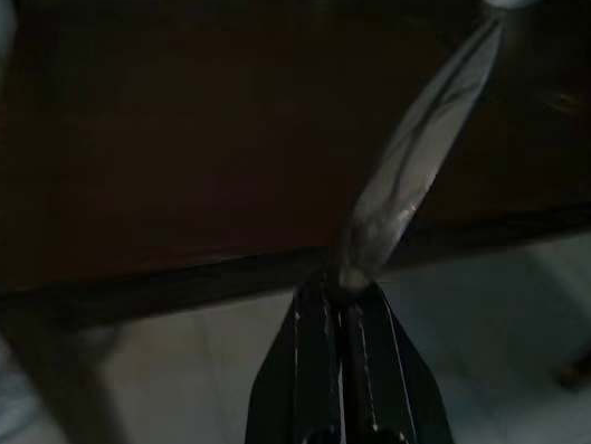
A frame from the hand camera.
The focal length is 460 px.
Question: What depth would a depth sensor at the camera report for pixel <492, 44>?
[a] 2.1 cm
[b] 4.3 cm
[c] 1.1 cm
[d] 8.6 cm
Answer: d

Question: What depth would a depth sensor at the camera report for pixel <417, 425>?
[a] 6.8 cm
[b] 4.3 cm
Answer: a

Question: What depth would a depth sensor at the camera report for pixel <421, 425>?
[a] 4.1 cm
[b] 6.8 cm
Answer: b

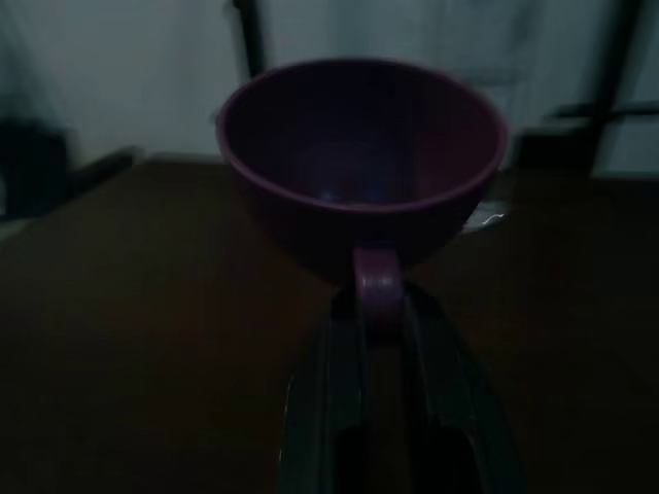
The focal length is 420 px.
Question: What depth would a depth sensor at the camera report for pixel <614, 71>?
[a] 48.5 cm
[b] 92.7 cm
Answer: b

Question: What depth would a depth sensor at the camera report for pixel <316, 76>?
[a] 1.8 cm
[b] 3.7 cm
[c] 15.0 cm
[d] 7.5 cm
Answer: c

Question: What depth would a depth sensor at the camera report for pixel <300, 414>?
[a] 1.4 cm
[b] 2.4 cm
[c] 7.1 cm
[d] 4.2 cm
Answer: c

